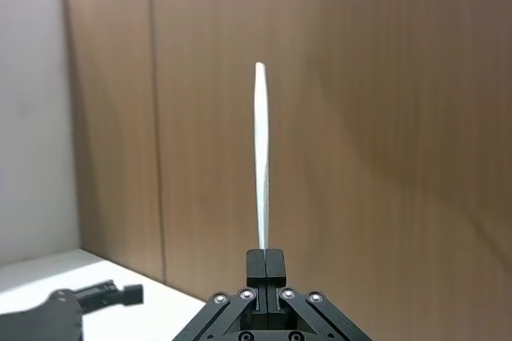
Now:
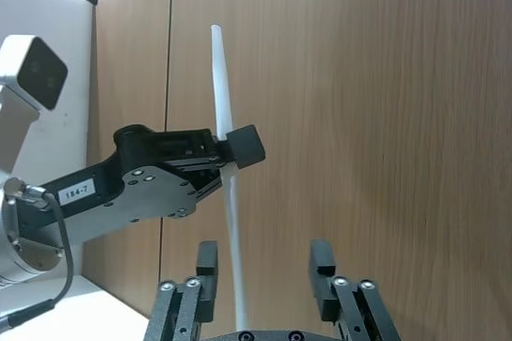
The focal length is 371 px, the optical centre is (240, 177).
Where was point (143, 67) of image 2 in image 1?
[125, 39]
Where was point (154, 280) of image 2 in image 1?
[158, 242]
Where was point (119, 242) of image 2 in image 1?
[117, 211]
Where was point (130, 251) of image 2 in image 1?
[130, 218]
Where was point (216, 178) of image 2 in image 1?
moved
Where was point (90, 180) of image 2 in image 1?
moved
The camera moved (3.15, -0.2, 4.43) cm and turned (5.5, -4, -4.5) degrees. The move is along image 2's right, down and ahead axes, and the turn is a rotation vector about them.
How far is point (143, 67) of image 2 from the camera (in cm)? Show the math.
In image 1: (125, 39)
Lens distortion: small
Corrected for the turn = (125, 39) rotated by (-5.5, 4, 4.5) degrees = (165, 73)
Parallax in x = 165 − 143 = 22 px
Pixels from centre = 165 − 240 = -75 px
Depth = (focal length × move right − pixels from centre × move ahead) / parallax = (371 × 3.15 − (-75) × 4.43) / 22 = (1168.65 − (-332.25)) / 22 = 1500.9 / 22 = 68.2 cm
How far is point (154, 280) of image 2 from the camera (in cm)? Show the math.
In image 1: (158, 242)
Lens distortion: small
Corrected for the turn = (158, 242) rotated by (-5.5, 4, 4.5) degrees = (177, 273)
Parallax in x = 177 − 154 = 23 px
Pixels from centre = 177 − 240 = -63 px
Depth = (focal length × move right − pixels from centre × move ahead) / parallax = (371 × 3.15 − (-63) × 4.43) / 23 = (1168.65 − (-279.09)) / 23 = 1447.74 / 23 = 62.9 cm
